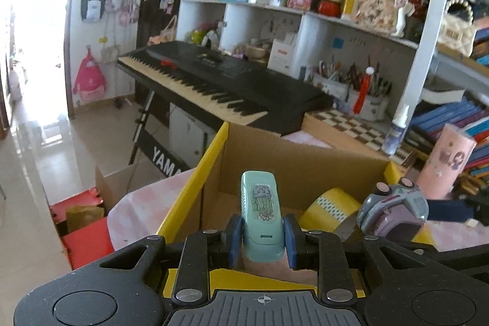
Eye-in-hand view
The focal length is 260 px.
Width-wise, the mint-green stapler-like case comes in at 2.2 cm.
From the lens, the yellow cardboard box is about 19.5 cm away.
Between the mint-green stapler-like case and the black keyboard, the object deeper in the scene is the black keyboard.
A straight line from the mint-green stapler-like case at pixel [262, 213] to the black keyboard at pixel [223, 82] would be 69.4 cm long.
